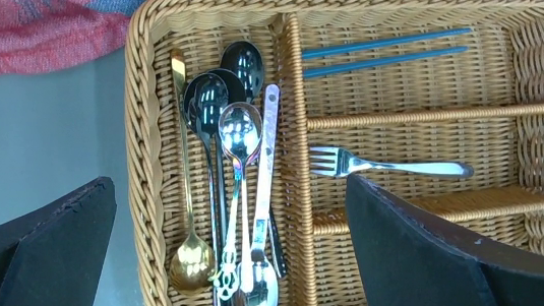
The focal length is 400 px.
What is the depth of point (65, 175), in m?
0.330
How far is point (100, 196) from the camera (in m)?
0.133
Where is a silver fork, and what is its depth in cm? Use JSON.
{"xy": [329, 160], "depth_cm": 36.1}
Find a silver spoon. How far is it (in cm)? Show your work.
Pixel: (239, 123)
Edge pixels: (235, 291), (240, 103)
Size in the image = √((240 − 235)² + (291 − 103)²) = 188 px
Physical size ≈ 15.8 cm
Distance from the camera = focal length × physical size / size in the image = 400 × 15.8 / 188 = 33.6 cm
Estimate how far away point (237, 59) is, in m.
0.324
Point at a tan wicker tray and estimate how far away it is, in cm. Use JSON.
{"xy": [499, 134], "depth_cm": 40.2}
